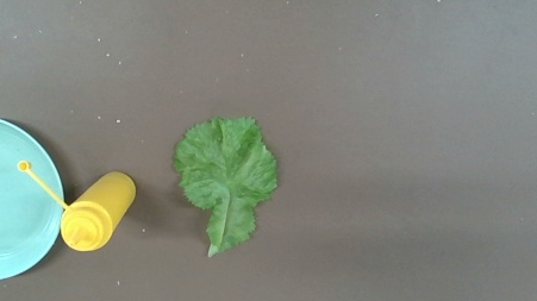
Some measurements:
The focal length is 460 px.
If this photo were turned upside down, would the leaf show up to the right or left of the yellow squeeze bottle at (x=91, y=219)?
left
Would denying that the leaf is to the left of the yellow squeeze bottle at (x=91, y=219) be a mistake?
no
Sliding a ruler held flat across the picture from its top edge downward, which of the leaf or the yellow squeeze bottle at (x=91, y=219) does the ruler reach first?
the leaf
